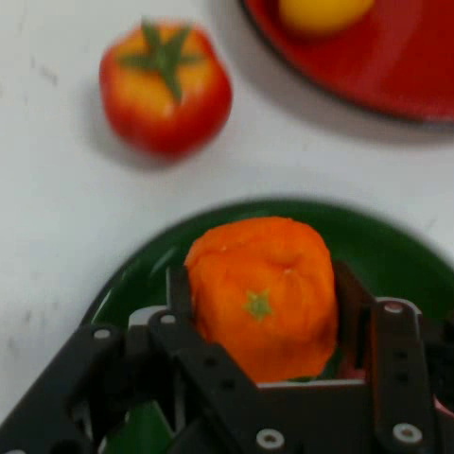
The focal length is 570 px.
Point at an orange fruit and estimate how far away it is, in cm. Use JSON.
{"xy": [264, 293], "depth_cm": 16.7}
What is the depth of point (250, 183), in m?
0.326
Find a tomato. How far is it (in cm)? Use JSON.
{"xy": [163, 84], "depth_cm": 28.6}
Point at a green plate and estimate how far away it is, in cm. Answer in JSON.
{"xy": [403, 255], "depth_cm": 28.0}
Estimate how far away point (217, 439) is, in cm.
10.0
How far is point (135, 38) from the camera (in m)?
0.297
